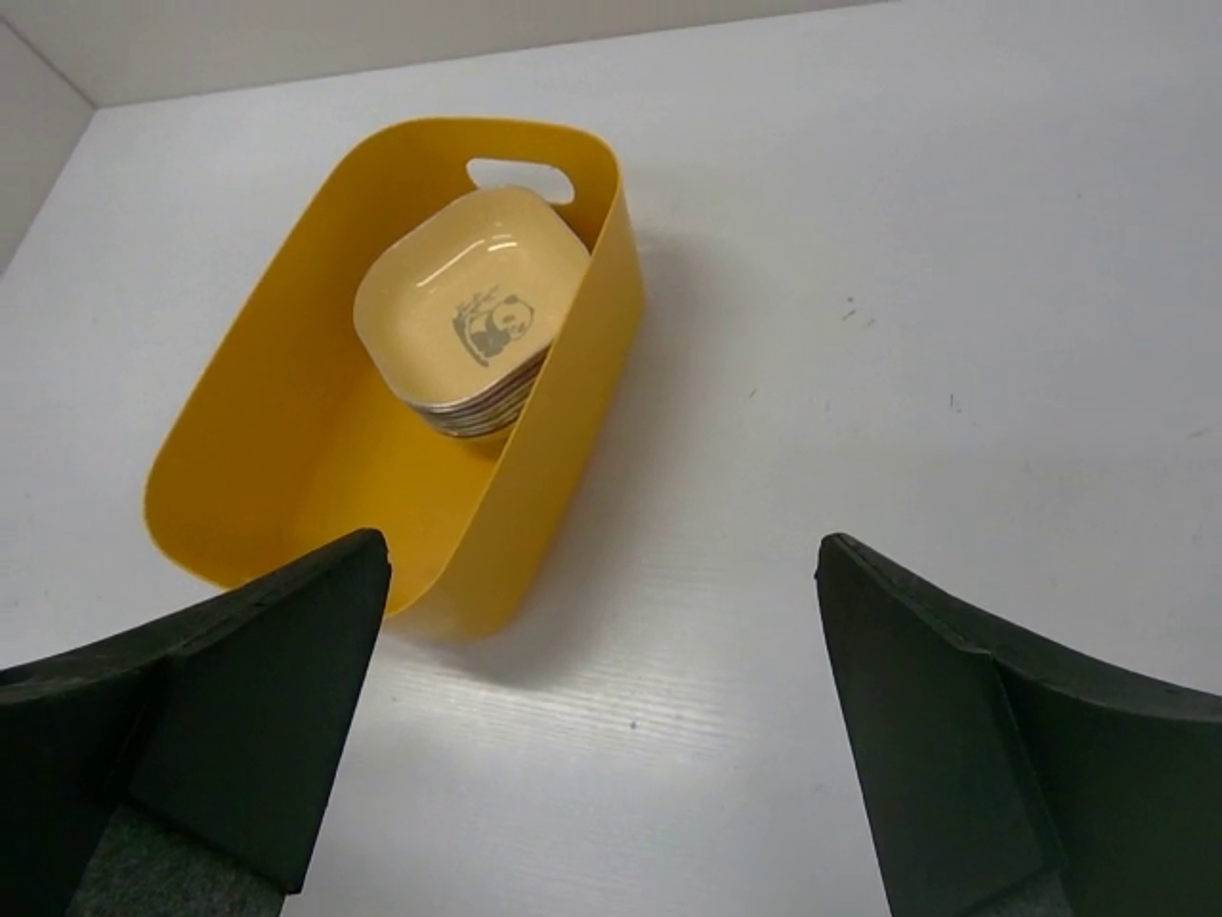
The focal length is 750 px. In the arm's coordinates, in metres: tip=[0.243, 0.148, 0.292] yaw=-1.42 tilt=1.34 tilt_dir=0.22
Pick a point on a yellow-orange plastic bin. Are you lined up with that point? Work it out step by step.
Yellow-orange plastic bin: at (291, 449)
Going straight down, the gripper lands at: (770, 719)
Error right in the image ≈ -0.292 m
Error up in the image ≈ 0.171 m
Image right, in the arm's axes = (cos(yaw), sin(yaw)) = (cos(-1.42), sin(-1.42)) = (0.150, -0.989)
Image up, in the arm's axes = (-sin(yaw), cos(yaw)) = (0.989, 0.150)
Move = error right * image right + error up * image up = -0.292 * (0.150, -0.989) + 0.171 * (0.989, 0.150) = (0.125, 0.314) m
New position = tip + move = (0.243, 0.148) + (0.125, 0.314) = (0.368, 0.462) m
Distance to move = sqrt(0.125^2 + 0.314^2) = 0.338 m
Lined up (within 0.02 m)? 0.338 >= 0.02, so no
